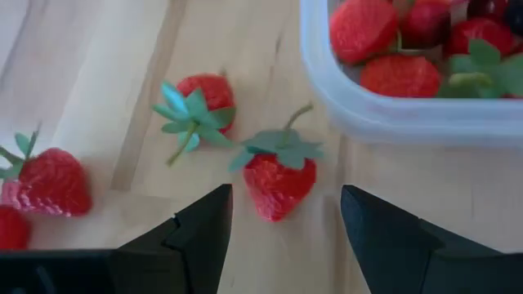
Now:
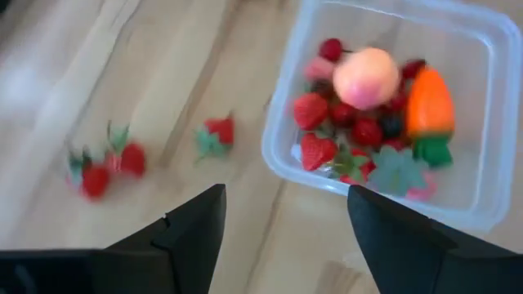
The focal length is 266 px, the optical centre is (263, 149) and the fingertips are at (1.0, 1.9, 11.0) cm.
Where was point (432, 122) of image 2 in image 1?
out of view
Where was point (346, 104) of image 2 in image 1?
[425, 2]
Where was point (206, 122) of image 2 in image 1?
[180, 83]
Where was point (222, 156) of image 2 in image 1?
[217, 140]
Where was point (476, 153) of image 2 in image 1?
out of view
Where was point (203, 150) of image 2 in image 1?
[181, 135]
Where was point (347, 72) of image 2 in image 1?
out of view
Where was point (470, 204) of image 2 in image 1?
out of view
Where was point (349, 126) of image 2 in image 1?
[437, 41]
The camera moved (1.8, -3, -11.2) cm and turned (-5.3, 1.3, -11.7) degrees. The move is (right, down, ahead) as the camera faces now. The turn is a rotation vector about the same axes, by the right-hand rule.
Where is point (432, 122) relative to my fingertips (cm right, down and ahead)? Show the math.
Match in image 1: out of view, so can't triangulate
Depth ≈ 21.2 cm
Right of the camera = (x - centre x) * depth / focal length = (432 - 263) * 21.2 / 266 = 13.5 cm
Down from the camera = (y - centre y) * depth / focal length = (122 - 149) * 21.2 / 266 = -2.2 cm
Offset = (right, down, depth) - fingertips = (13.5, -2.2, 21.2) - (1.0, 1.9, 11.0) = (12.5, -4.1, 10.2) cm
Between the fingers? no
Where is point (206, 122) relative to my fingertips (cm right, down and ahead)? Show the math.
Match in image 1: (180, 83)
Lens distortion: small
Corrected for the turn = (180, 83) rotated by (5.3, -1.3, 11.7) degrees = (189, 39)
Disparity in y = 39 - 122 = -83 px
Pixels from centre = 39 - 149 = -110 px
Depth = (focal length * move down - pixels from centre * move ahead) / disparity = (266 * (-3) - (-110) * (-11.2)) / (-83) = (-798 - 1232) / (-83) = -2030 / (-83) = 24.5 cm
Right of the camera = (x - centre x) * depth / focal length = (206 - 263) * 24.5 / 266 = -5.2 cm
Down from the camera = (y - centre y) * depth / focal length = (122 - 149) * 24.5 / 266 = -2.5 cm
Offset = (right, down, depth) - fingertips = (-5.2, -2.5, 24.5) - (1.0, 1.9, 11.0) = (-6.2, -4.4, 13.5) cm
Between the fingers? no
